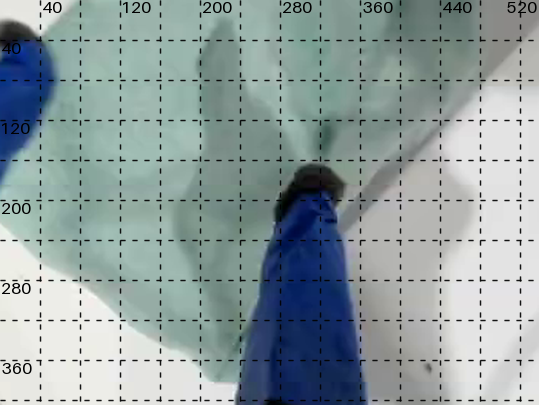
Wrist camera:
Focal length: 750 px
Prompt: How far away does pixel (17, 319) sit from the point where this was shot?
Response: approximately 0.349 m

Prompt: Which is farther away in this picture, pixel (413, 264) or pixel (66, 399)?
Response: pixel (66, 399)

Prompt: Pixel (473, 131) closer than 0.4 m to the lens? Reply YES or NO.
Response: YES

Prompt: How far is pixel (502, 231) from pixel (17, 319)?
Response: approximately 0.222 m

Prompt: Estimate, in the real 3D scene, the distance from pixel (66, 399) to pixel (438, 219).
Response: approximately 0.193 m

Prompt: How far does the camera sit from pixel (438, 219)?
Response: approximately 0.259 m

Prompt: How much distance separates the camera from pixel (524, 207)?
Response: approximately 0.247 m

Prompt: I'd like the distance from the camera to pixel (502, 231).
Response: approximately 0.251 m

